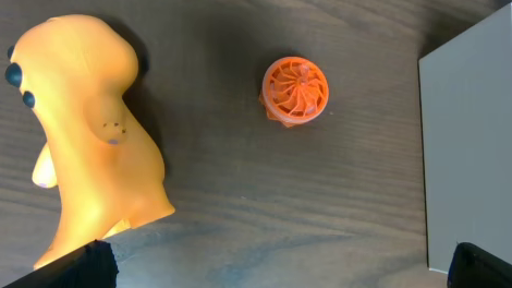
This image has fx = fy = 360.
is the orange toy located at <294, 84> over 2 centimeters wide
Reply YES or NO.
YES
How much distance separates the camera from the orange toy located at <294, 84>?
~26.5 centimeters
